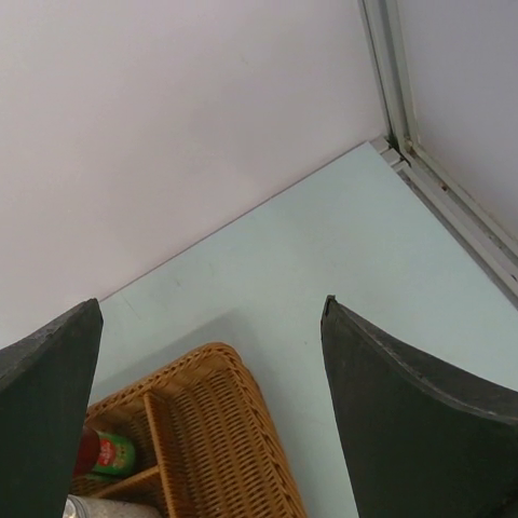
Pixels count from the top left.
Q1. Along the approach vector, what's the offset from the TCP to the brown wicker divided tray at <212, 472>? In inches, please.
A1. 2.4 inches from the fingertips.

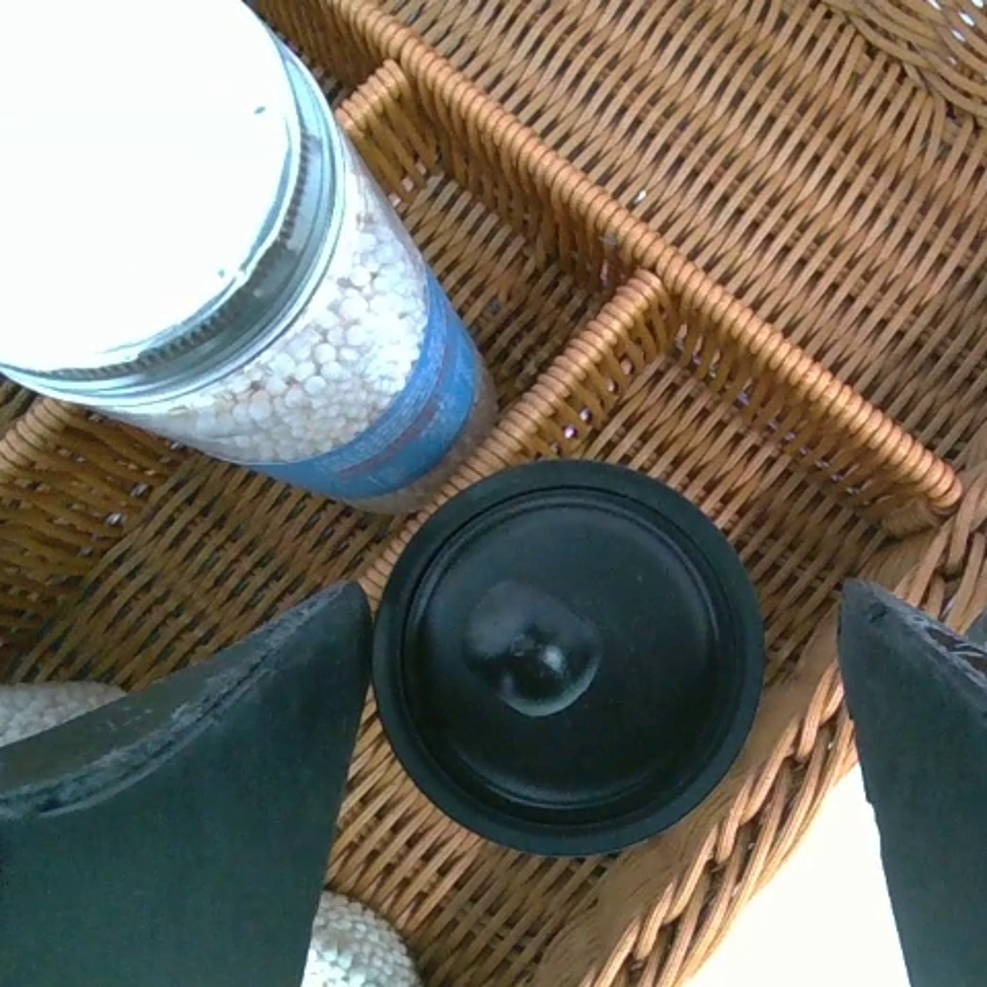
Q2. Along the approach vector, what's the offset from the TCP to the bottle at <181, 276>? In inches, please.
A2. 0.3 inches from the fingertips.

